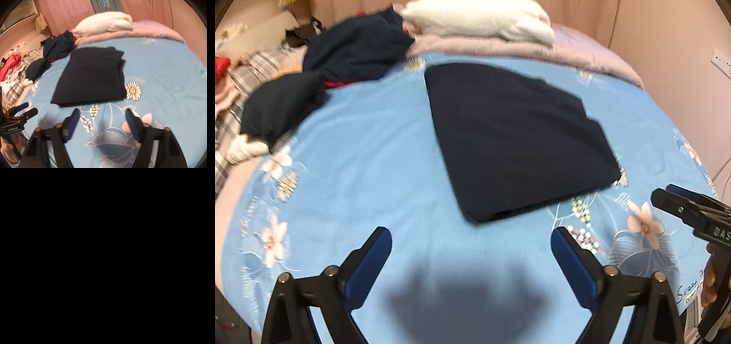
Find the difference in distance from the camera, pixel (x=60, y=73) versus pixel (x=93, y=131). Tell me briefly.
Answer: About 9.6 inches further away.
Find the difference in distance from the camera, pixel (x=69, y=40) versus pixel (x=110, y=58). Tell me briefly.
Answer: About 9.7 inches further away.
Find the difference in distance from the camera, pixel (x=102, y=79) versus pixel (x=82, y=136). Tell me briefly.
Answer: About 2.1 inches further away.
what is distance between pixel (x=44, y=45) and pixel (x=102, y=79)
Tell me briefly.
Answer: Approximately 49.6 inches.
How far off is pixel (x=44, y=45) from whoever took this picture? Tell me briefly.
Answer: 32.8 inches, roughly.
